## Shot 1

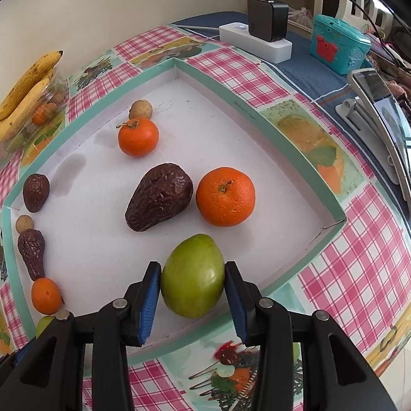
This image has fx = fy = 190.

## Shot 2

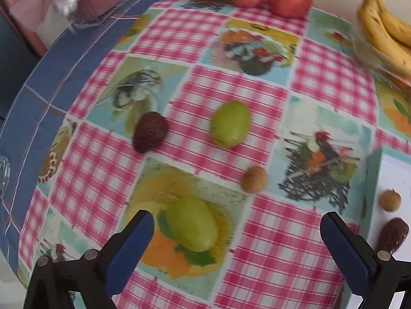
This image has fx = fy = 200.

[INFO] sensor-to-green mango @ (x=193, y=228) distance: 0.148 metres
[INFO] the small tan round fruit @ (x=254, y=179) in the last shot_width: 0.027 metres
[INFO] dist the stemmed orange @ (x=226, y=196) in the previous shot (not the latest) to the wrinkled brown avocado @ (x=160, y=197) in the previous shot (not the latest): 0.041 metres
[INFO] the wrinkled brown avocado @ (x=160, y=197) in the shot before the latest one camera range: 0.120 metres
